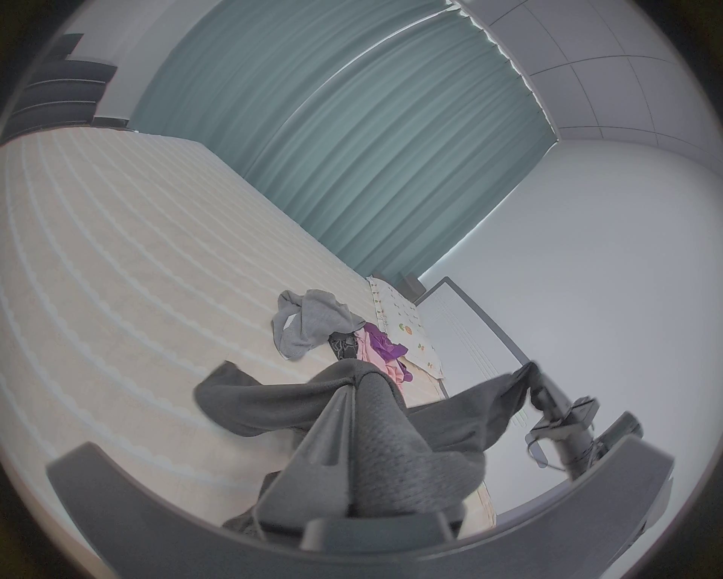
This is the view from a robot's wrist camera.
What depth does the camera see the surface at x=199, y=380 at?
0.234 m
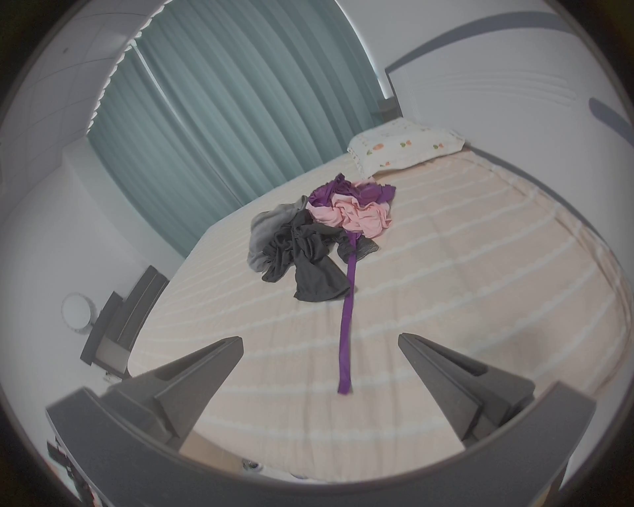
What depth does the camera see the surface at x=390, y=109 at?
0.924 m
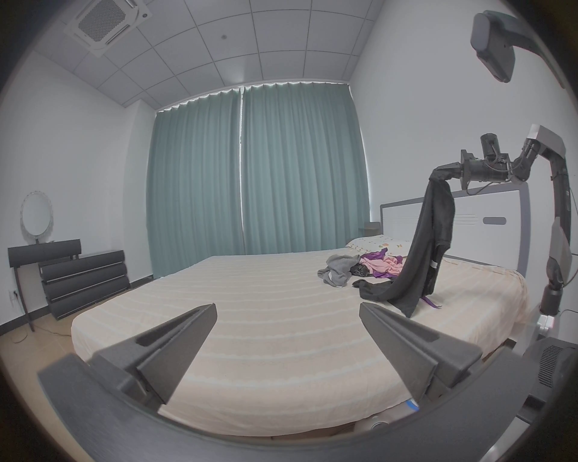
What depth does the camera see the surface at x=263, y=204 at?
1.952 m
